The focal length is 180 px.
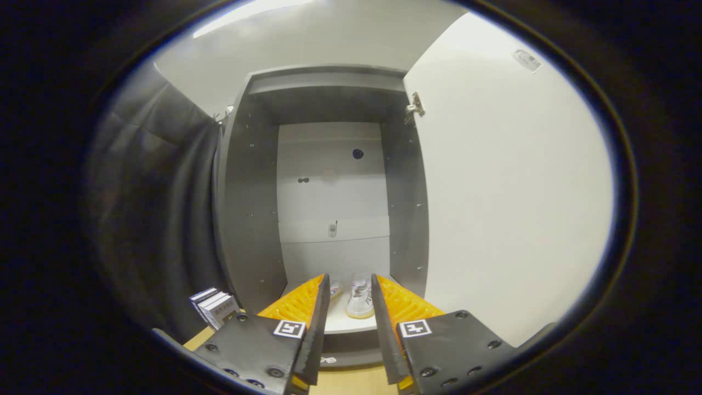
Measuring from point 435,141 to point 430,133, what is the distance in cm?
2.5

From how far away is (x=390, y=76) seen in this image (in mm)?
316

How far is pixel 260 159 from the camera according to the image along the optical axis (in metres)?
0.368

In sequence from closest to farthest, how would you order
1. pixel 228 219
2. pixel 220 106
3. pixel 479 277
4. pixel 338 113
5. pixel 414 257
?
pixel 479 277, pixel 228 219, pixel 414 257, pixel 338 113, pixel 220 106

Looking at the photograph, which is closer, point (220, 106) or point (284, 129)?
point (284, 129)

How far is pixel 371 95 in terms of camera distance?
354mm

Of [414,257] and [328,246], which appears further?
[328,246]

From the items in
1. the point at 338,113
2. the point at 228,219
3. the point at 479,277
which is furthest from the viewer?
the point at 338,113

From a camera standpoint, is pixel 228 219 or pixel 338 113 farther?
pixel 338 113

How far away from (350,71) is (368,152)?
32.5 centimetres

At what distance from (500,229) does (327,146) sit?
546 millimetres

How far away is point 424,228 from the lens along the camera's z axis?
33.4 cm

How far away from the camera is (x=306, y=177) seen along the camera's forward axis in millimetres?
543

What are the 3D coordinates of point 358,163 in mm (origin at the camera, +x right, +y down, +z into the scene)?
(12, -153, 574)

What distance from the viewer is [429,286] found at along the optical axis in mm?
298

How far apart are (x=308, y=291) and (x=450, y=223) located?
9.17 inches

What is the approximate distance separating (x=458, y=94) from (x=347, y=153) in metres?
0.429

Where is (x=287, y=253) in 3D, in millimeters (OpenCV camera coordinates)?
(-212, 173, 513)

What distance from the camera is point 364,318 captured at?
307 millimetres

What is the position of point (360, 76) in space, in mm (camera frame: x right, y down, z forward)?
(11, -328, 303)

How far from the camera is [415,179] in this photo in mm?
366

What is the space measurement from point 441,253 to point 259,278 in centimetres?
35.0

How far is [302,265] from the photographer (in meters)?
0.520
